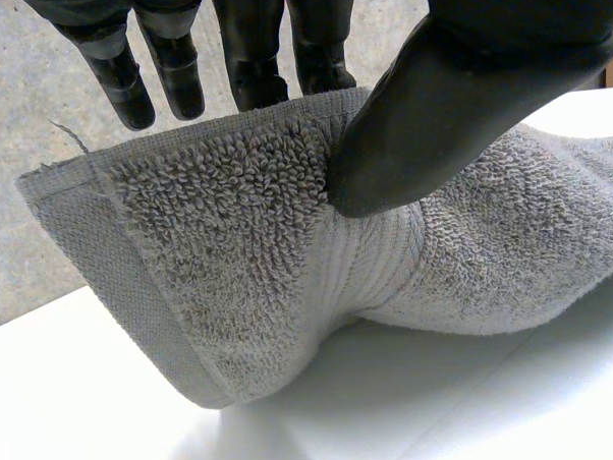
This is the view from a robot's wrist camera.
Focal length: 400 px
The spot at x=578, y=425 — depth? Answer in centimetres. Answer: 20.6 centimetres
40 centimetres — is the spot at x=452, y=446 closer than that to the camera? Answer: yes
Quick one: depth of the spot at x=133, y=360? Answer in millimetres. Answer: 376 millimetres
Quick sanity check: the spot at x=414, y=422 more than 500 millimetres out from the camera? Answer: no
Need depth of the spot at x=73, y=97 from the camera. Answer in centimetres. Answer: 56.6 centimetres
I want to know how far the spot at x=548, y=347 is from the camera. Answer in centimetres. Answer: 25.5 centimetres
